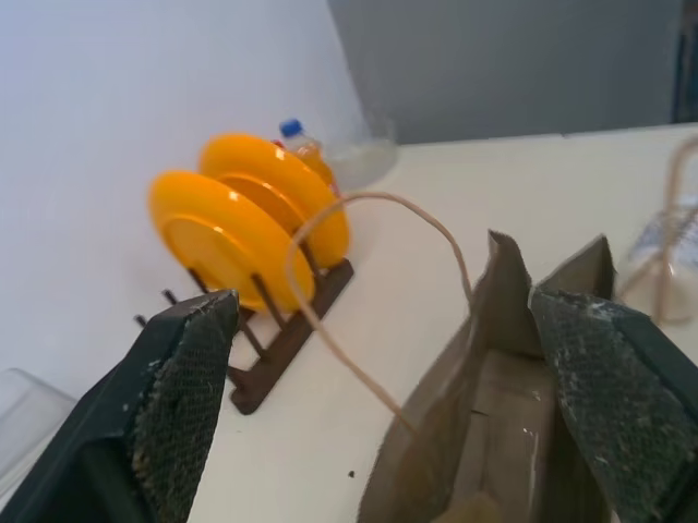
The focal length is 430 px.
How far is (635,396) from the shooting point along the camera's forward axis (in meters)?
0.067

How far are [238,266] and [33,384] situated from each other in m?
0.269

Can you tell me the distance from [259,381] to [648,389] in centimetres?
37.1

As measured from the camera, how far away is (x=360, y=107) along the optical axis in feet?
2.782

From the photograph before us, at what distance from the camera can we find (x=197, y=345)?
0.257 ft

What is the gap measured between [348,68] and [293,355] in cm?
60.2

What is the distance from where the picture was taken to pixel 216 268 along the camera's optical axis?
43.6 centimetres

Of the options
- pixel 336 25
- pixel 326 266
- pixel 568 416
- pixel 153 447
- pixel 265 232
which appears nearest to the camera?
pixel 153 447

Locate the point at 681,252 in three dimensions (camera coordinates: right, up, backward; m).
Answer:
(0.290, 0.011, -0.368)

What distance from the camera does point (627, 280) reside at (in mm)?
362

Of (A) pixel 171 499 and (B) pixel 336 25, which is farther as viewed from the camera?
(B) pixel 336 25

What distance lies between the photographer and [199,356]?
0.079 meters

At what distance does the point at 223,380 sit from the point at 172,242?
384 mm

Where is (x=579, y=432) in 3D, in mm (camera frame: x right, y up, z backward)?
(45, -32, -82)

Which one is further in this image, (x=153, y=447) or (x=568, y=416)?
(x=568, y=416)

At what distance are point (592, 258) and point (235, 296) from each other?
0.205 m

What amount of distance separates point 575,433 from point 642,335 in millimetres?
26

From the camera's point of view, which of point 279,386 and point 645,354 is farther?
point 279,386

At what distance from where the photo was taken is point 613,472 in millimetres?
72

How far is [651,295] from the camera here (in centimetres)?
34.3

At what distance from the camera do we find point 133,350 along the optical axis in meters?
0.070

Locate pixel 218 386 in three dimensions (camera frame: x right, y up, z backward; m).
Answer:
(-0.027, -0.025, -0.089)

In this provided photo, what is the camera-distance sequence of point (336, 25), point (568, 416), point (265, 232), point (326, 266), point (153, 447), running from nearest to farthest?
1. point (153, 447)
2. point (568, 416)
3. point (265, 232)
4. point (326, 266)
5. point (336, 25)
